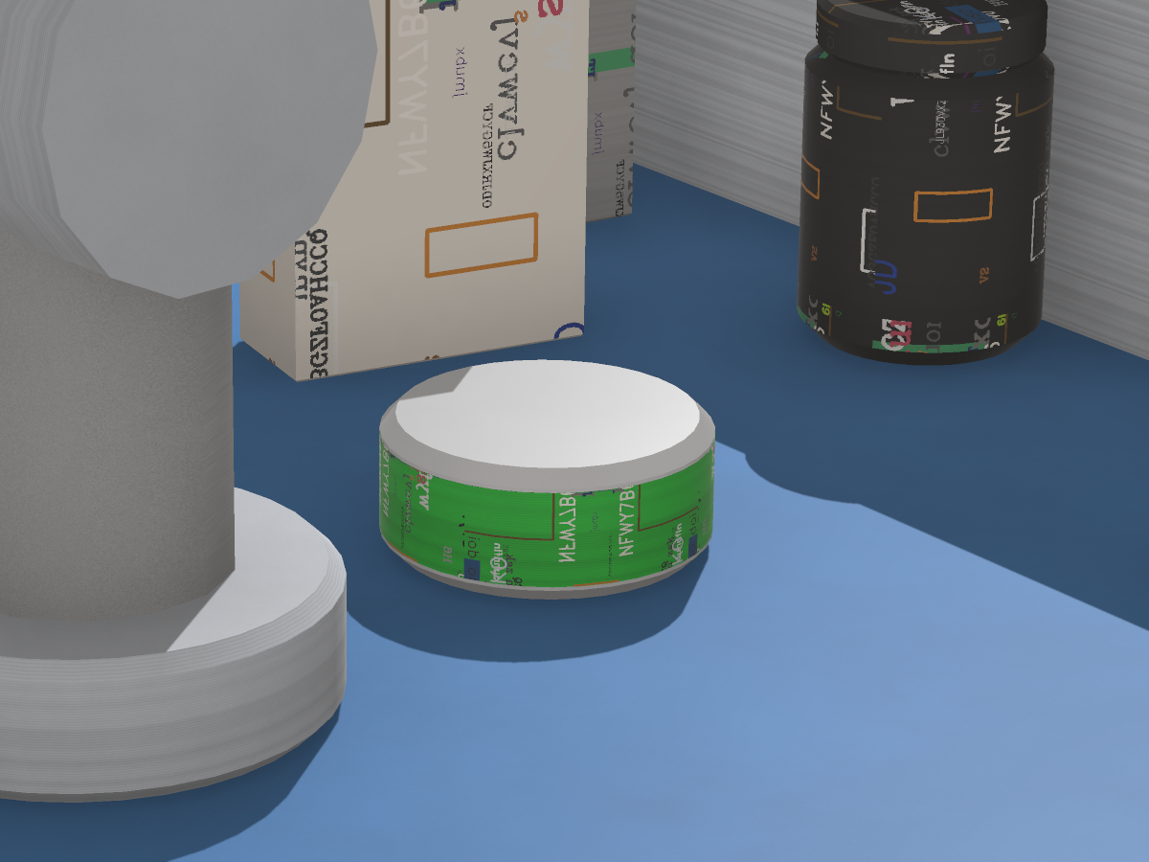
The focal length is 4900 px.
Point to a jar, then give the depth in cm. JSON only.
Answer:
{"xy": [925, 177], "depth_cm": 135.0}

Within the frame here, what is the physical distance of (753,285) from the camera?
143.8 centimetres

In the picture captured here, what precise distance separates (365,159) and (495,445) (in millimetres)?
153

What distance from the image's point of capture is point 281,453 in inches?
51.42

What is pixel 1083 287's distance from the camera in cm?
139.8

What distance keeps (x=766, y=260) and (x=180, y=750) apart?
0.41 meters

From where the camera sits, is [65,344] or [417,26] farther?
[417,26]

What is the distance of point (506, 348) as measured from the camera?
1.39m

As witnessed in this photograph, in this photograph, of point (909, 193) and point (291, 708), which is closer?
point (291, 708)

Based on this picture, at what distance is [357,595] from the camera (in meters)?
1.22

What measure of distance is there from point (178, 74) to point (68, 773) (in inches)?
6.33

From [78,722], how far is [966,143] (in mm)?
366

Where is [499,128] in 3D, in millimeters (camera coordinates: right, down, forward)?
(-21, -84, 1359)

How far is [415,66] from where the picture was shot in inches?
52.77

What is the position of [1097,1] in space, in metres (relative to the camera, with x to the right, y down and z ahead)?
(0.146, -0.120, 1.368)

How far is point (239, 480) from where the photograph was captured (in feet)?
4.22

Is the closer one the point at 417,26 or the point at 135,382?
the point at 135,382

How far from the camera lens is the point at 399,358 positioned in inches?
53.89
